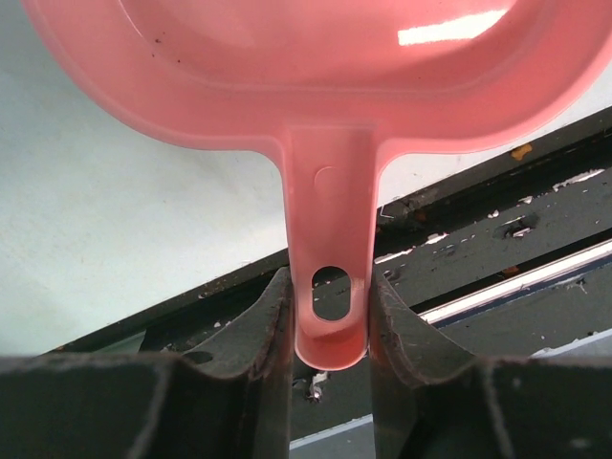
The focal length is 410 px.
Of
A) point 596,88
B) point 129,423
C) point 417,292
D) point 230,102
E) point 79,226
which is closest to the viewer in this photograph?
point 129,423

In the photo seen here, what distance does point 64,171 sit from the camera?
0.178 metres

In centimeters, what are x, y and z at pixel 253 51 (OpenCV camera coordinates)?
(-1.5, -5.3, 12.3)

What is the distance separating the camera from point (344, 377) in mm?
251

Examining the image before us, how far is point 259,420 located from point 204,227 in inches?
5.63

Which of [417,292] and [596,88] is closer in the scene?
[596,88]

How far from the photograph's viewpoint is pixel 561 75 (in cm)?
9.8

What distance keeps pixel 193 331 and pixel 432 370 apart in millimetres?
186

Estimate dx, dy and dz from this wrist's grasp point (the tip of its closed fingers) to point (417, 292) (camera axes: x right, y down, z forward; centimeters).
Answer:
(4.9, 1.6, 7.2)

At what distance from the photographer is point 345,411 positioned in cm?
27.0

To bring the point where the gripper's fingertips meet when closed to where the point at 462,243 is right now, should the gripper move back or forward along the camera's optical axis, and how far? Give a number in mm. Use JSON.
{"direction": "forward", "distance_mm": 55}

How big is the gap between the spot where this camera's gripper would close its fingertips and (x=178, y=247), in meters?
0.089

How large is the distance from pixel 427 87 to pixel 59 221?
0.544ft

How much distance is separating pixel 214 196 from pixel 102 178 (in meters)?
0.046

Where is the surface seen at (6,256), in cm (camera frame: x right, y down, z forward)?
(-13.7, 1.2, 20.0)

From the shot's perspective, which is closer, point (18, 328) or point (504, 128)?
point (504, 128)

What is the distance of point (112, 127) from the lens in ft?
0.553

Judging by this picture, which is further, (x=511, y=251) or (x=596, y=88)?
(x=511, y=251)

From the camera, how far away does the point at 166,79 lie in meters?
0.119

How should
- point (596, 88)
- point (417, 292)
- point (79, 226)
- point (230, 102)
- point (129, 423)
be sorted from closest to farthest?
point (129, 423) → point (230, 102) → point (596, 88) → point (79, 226) → point (417, 292)

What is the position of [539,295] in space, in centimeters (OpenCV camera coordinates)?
(13.3, 3.8, 22.2)

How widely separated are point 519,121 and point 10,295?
0.235 m

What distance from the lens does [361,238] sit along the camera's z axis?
121 millimetres

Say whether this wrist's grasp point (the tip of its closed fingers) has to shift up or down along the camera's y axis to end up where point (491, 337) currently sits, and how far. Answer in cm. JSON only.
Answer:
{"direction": "down", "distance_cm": 4.6}

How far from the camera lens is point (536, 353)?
0.813 feet

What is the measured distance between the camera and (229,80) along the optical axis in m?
0.124

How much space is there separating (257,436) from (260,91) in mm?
93
